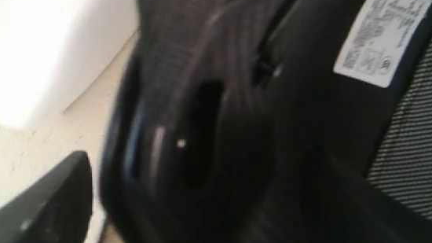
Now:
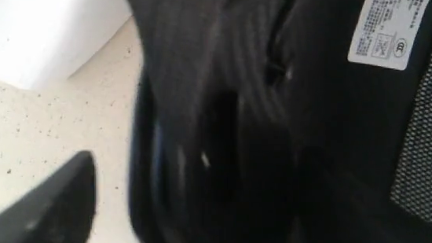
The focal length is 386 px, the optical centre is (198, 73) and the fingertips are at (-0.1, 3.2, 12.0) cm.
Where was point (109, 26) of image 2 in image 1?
[101, 59]
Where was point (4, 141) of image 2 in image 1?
[0, 178]
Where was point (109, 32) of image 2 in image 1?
[102, 65]
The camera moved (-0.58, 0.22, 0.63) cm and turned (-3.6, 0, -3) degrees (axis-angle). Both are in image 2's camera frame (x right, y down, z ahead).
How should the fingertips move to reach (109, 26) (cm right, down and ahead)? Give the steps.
In image 1: (101, 59)
Lens distortion: small
With the camera's turn undone = (101, 59) rotated by (3.6, 0, 3) degrees = (102, 30)
Disparity in x = 102 - 109 = -7 px, too small to triangulate
Depth by eye: about 19.3 cm
Right of the camera = (x - centre x) * depth / focal length = (109 - 198) * 19.3 / 386 = -4.5 cm
Down from the camera = (y - centre y) * depth / focal length = (26 - 73) * 19.3 / 386 = -2.4 cm
From the fingertips = (right, down, depth) - fingertips = (-4.5, -2.4, 19.3) - (-0.1, 3.2, 12.0) = (-4.4, -5.6, 7.3) cm
Would the fingertips close on that exact spot? no
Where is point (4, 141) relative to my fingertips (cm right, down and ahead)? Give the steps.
In image 1: (0, 178)
Lens distortion: small
With the camera's turn undone = (0, 178) rotated by (3.6, 0, 3) degrees = (-2, 142)
Disparity in x = -2 - 4 = -6 px, too small to triangulate
Depth by eye: about 21.1 cm
Right of the camera = (x - centre x) * depth / focal length = (4 - 198) * 21.1 / 386 = -10.6 cm
Down from the camera = (y - centre y) * depth / focal length = (141 - 73) * 21.1 / 386 = 3.7 cm
From the fingertips = (right, down, depth) - fingertips = (-10.6, 3.7, 21.1) - (-0.1, 3.2, 12.0) = (-10.5, 0.5, 9.1) cm
Would the fingertips close on that exact spot? no
